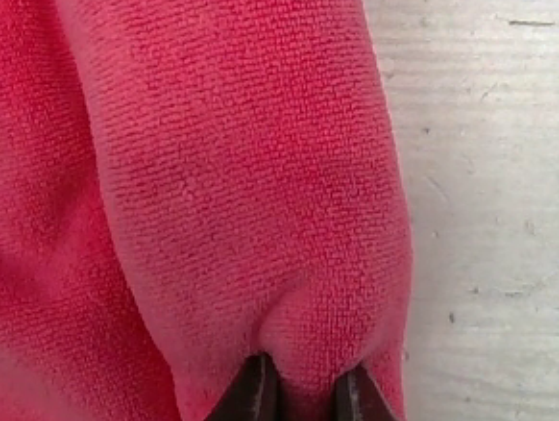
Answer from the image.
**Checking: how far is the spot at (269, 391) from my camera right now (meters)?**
0.124

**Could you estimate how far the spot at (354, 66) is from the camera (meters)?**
0.136

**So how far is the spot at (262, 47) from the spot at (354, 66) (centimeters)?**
1.7

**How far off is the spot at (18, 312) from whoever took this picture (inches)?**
6.3

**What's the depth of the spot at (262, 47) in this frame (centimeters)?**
13.2

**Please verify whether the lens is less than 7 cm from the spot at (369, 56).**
nope

